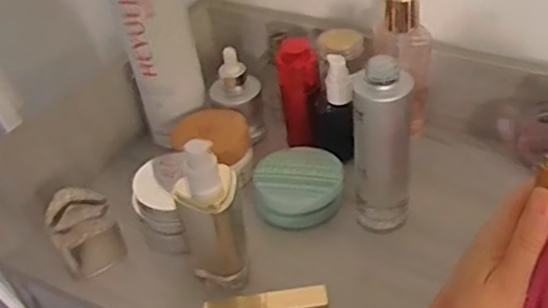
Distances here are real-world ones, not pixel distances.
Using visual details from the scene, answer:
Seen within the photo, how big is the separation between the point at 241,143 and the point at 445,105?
188mm

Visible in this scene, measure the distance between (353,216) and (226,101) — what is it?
0.513 feet

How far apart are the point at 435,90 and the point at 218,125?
195 millimetres

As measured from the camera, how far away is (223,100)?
55.5cm

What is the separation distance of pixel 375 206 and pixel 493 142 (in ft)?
0.535

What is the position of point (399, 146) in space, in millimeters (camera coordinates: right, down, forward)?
(93, -6, 433)

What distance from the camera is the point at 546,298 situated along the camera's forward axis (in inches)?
11.23

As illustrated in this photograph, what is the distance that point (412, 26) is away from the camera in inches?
19.54

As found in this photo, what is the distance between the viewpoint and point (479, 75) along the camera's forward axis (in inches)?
19.89

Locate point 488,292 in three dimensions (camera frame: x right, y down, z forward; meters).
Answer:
(0.113, 0.073, 0.306)

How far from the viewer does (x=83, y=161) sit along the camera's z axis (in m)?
0.559

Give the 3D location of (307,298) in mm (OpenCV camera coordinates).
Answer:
(25, 101, 421)

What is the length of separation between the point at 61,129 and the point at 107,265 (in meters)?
0.119

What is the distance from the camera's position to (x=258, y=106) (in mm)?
568

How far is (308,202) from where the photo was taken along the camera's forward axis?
47.4 centimetres

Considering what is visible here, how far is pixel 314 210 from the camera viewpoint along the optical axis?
1.568 ft

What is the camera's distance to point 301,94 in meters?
0.542

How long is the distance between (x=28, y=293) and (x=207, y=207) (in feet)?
0.738
